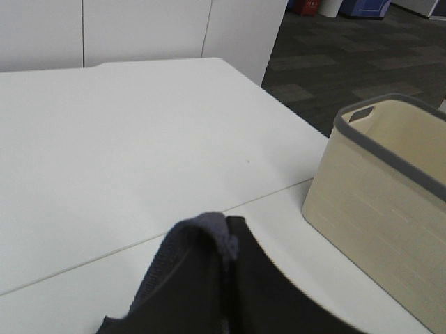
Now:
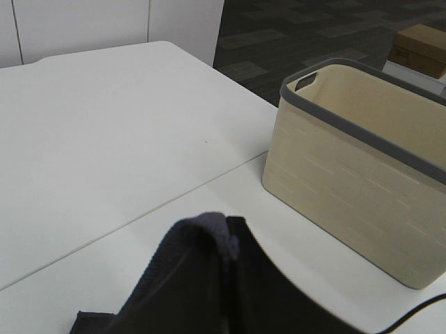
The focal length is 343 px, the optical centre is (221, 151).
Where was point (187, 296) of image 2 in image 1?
on the gripper
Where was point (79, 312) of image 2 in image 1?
[106, 317]
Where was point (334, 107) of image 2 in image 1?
[387, 143]
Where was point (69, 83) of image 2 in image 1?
[124, 89]
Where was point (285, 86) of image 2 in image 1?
[340, 117]
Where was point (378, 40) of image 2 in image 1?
[435, 76]
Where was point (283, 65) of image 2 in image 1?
[331, 92]
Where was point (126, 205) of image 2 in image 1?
[163, 216]
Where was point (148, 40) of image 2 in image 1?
[202, 55]
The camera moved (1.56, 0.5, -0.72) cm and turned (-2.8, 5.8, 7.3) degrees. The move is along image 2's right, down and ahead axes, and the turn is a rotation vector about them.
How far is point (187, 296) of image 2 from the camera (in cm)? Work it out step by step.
Same point in image 1: it moves with the camera, so can't triangulate
Depth ~ 7.2 cm
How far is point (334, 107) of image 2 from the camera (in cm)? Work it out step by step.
Same point in image 1: (387, 143)
Lens distortion: small
Corrected for the turn = (387, 143) rotated by (2.8, -5.8, -7.3) degrees = (343, 109)
Disparity in x = 343 - 334 = 9 px, too small to triangulate
Depth ~ 72.1 cm
